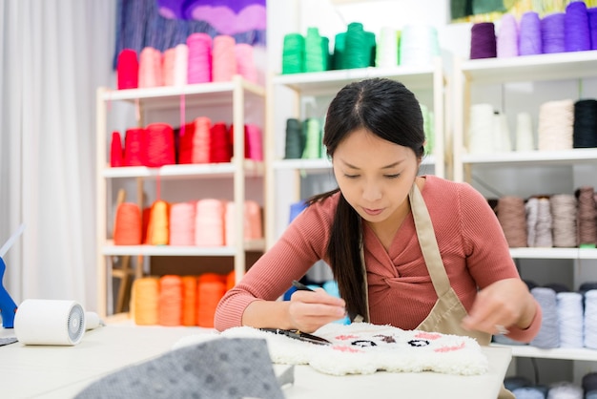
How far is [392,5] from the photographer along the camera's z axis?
3.04m

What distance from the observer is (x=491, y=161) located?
2.55 m

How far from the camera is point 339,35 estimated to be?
9.07 feet

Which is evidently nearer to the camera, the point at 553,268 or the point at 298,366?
the point at 298,366

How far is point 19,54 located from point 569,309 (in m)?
2.58

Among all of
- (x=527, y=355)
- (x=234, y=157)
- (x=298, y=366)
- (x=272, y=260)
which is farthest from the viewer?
(x=234, y=157)

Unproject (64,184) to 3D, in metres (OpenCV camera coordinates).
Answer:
(-1.14, -0.07, 3.06)

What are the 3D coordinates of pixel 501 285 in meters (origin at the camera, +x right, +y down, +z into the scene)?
(0.36, 0.15, 1.11)

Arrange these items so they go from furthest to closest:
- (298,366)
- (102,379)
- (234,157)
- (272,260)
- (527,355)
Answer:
1. (234,157)
2. (527,355)
3. (272,260)
4. (298,366)
5. (102,379)

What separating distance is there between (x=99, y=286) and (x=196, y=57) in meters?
1.20

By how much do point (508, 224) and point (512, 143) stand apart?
19.1 inches

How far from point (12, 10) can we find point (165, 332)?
6.67ft

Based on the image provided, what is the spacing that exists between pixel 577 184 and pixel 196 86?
177 centimetres

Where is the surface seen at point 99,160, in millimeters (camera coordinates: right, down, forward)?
(-978, -190, 3076)

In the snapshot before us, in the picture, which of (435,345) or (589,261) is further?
(589,261)

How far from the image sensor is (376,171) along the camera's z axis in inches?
49.6

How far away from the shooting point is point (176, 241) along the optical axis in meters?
2.97

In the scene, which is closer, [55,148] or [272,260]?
[272,260]

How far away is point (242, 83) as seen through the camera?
9.43ft

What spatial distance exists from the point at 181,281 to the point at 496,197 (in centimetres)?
150

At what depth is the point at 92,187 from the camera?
330 centimetres

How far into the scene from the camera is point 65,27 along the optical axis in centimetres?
313

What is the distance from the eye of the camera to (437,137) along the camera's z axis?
255cm
